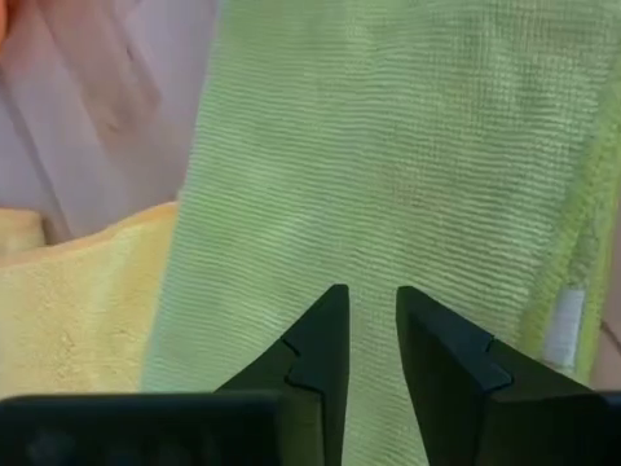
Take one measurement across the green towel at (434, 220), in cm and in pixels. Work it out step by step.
True size ≈ 14.6 cm
Opposite edges: (188, 175), (608, 252)
Size in pixels = √((608 − 188)² + (252 − 175)²) = 427 px
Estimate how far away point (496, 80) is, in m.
0.119
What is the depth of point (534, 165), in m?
0.114
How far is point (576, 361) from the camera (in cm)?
11.3
